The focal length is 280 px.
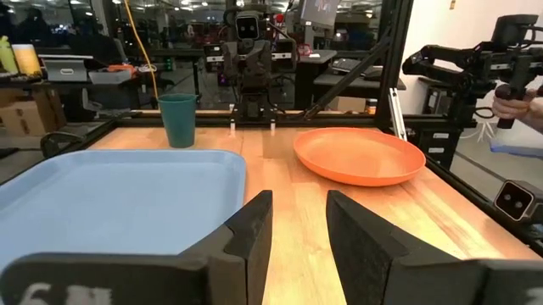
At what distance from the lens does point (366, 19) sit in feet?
11.963

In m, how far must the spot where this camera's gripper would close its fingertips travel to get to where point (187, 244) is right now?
0.266

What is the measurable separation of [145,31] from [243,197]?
12.759ft

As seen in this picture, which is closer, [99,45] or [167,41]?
[99,45]

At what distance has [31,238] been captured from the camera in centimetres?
32.7

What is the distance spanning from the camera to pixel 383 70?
29.55 inches

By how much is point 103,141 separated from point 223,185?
37.0 cm

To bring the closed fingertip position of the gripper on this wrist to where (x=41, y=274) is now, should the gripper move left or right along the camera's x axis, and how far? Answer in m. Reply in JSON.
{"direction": "left", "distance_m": 0.041}

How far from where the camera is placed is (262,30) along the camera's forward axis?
0.566 m

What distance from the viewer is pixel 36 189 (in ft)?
1.390

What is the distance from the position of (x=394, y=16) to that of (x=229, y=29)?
0.422 m

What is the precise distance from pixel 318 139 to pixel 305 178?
202 millimetres

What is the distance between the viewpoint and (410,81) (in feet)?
9.980

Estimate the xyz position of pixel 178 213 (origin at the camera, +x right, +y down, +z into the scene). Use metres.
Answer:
(-0.134, 0.083, 0.386)

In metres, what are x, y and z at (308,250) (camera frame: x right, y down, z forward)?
(0.042, 0.117, 0.337)

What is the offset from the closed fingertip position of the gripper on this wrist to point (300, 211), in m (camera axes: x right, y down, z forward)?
(0.030, 0.065, 0.300)

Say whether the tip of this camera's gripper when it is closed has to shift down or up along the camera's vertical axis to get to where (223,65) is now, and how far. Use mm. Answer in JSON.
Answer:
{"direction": "up", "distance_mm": 208}

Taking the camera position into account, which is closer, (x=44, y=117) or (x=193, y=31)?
(x=44, y=117)

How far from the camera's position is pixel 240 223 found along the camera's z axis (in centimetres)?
7.5

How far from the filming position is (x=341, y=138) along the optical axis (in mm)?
707

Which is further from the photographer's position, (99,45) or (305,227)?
(99,45)

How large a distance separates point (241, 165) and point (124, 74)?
5.210ft

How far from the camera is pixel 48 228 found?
34.4 centimetres

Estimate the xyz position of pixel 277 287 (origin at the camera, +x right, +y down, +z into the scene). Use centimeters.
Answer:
(0.4, 14.0, 28.7)

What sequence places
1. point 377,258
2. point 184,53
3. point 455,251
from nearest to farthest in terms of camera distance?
point 377,258 → point 455,251 → point 184,53

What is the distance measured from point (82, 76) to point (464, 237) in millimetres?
1977

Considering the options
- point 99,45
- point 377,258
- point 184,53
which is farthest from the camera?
point 184,53
